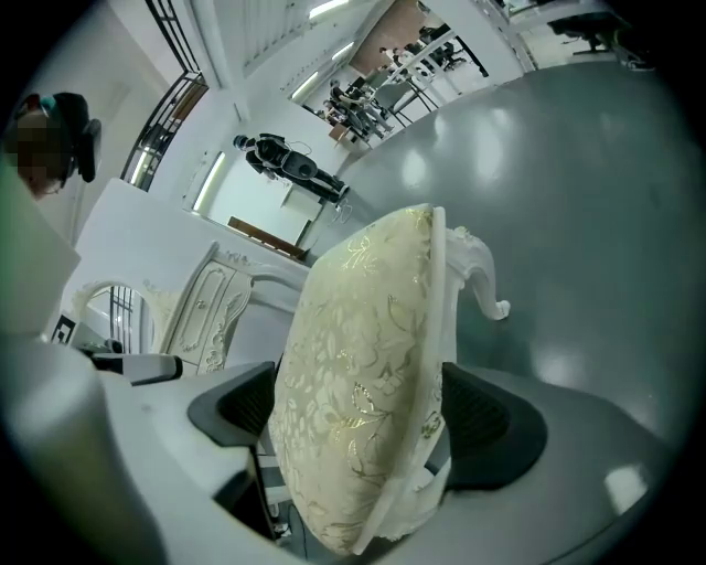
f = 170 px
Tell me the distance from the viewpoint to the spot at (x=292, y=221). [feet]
11.7 ft
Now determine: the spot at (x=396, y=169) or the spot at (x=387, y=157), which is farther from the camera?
The spot at (x=387, y=157)
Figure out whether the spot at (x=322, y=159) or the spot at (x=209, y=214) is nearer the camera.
The spot at (x=209, y=214)
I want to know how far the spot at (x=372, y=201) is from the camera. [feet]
4.2 ft
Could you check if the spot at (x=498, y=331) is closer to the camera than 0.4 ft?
Nope
